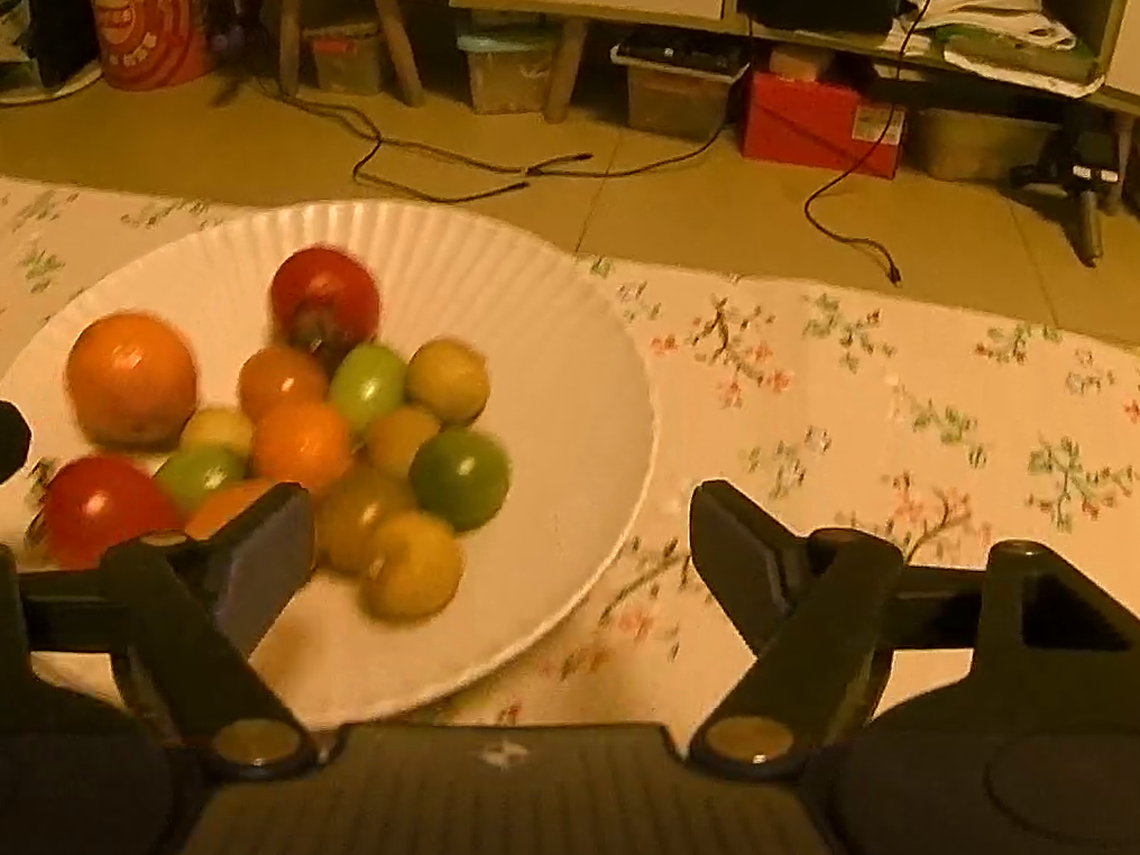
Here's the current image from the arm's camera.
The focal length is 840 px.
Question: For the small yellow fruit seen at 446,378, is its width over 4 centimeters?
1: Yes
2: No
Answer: 2

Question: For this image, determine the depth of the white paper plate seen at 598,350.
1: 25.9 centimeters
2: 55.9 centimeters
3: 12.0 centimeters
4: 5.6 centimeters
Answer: 1

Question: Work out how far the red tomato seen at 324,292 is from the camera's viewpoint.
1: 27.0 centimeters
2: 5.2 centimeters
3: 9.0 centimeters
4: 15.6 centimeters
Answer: 1

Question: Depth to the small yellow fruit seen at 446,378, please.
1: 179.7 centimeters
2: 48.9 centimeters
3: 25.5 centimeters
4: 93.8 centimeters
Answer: 3

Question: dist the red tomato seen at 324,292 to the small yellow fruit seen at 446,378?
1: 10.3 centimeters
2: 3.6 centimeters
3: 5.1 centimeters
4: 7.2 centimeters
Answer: 3

